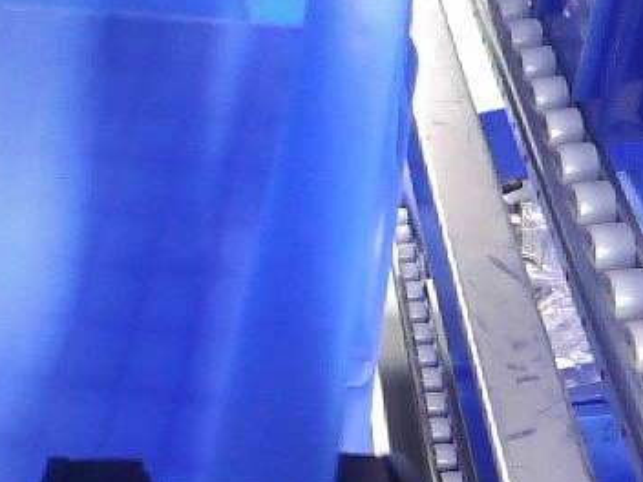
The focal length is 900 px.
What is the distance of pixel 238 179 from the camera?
324 mm

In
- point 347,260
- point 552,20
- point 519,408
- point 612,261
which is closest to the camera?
point 347,260

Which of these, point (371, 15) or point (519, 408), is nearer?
point (371, 15)

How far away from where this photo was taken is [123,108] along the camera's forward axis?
0.334 metres

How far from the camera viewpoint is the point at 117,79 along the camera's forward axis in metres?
0.341

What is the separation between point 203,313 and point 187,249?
2.6cm

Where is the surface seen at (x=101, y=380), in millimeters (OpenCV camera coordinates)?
(-70, 45, 280)

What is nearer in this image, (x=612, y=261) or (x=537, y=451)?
(x=537, y=451)

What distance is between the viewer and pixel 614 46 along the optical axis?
557 millimetres

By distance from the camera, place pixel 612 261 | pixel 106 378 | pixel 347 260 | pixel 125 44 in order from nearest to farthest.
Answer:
pixel 347 260
pixel 106 378
pixel 125 44
pixel 612 261

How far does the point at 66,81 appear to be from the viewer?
13.36 inches

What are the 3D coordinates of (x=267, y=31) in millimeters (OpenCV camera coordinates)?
(-22, -83, 359)

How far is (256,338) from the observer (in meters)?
0.122

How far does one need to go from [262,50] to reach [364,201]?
0.223 metres

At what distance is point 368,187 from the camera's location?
0.145 meters

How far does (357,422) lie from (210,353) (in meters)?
0.072

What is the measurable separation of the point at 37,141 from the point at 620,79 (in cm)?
36.4

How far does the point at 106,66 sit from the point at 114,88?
12 millimetres

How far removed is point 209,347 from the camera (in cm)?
28.9

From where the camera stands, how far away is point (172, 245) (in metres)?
0.308

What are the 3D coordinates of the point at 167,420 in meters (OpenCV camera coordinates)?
(-0.048, 0.056, 0.274)

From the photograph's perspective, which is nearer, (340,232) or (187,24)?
(340,232)

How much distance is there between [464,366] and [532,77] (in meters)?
0.266
